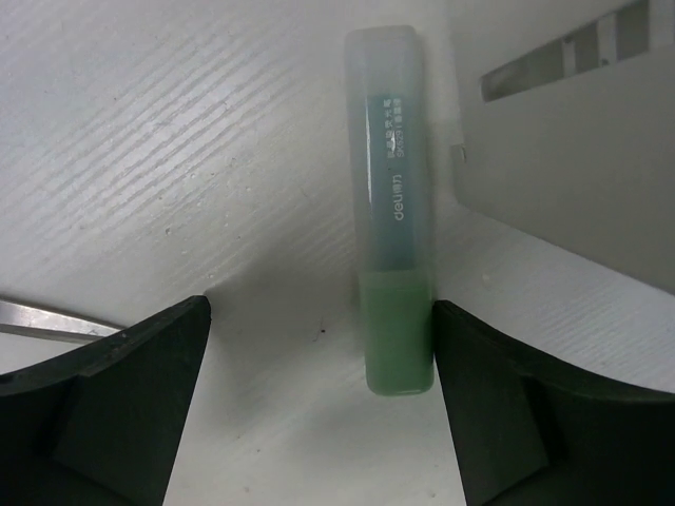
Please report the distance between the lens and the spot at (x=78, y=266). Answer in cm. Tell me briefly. The camera is separated from the spot at (x=78, y=266) by 14.7 cm.
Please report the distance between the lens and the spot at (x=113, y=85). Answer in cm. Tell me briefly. The camera is separated from the spot at (x=113, y=85) by 13.1 cm.
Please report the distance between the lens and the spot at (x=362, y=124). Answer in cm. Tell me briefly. The camera is separated from the spot at (x=362, y=124) by 12.5 cm.
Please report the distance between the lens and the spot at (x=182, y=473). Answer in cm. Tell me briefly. The camera is separated from the spot at (x=182, y=473) by 17.0 cm.
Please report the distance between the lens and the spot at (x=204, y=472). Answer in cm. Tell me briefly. The camera is separated from the spot at (x=204, y=472) by 17.0 cm.
